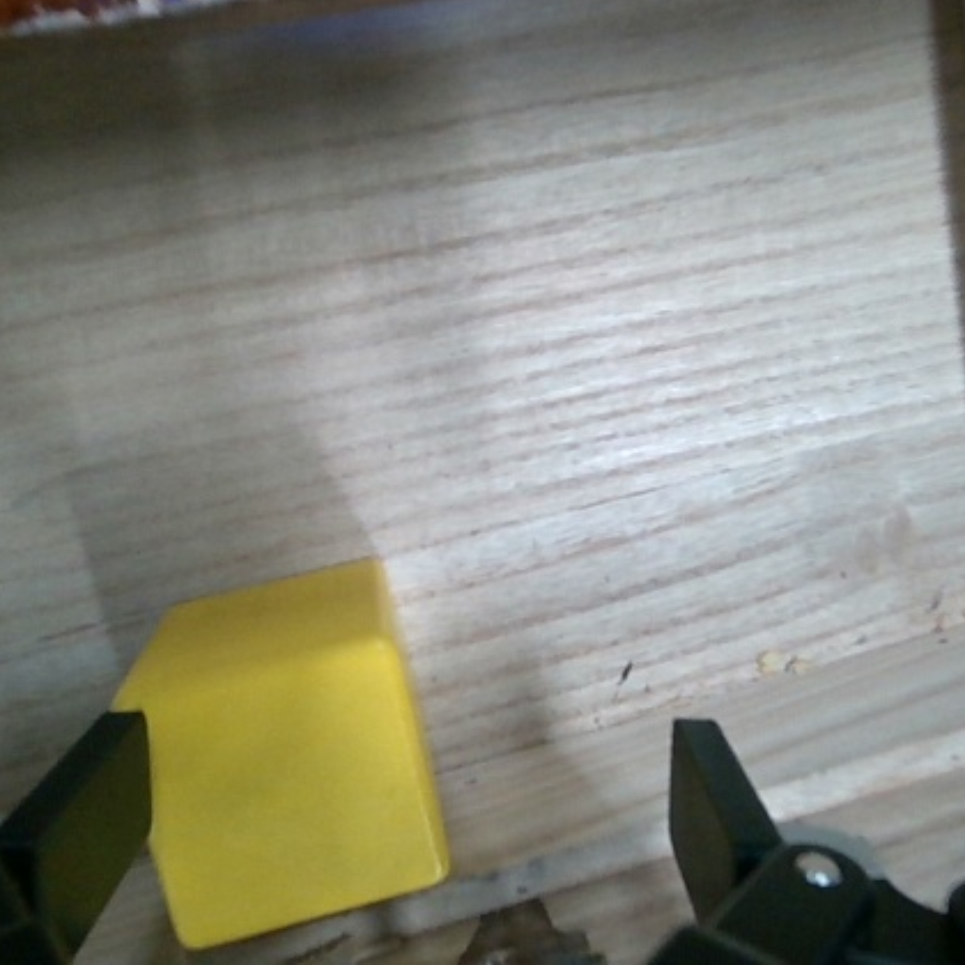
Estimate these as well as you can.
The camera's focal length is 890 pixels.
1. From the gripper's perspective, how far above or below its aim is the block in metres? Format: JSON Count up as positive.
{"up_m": 0.015}
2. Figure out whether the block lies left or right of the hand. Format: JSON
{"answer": "left"}
